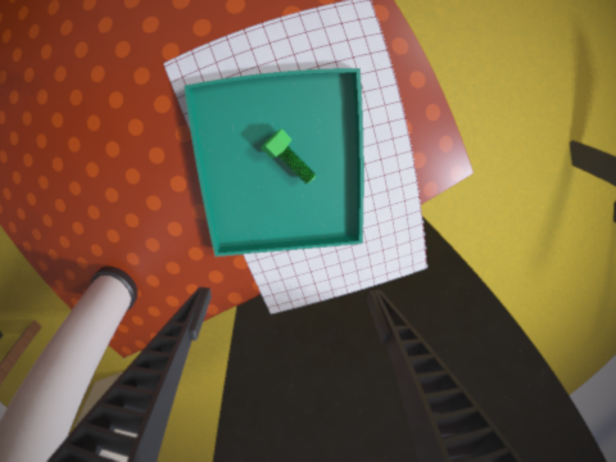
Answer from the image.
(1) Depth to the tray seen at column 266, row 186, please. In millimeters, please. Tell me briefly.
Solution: Approximately 403 mm.
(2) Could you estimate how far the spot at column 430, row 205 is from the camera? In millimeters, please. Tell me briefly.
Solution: 1162 mm.
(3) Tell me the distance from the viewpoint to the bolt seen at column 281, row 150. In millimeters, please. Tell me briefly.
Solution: 353 mm.
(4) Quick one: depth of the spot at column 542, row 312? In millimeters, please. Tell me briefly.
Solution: Its depth is about 1593 mm.
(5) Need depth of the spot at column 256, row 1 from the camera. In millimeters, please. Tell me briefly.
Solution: Roughly 296 mm.
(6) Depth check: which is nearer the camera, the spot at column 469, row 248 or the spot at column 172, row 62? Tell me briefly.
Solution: That would be the spot at column 172, row 62.
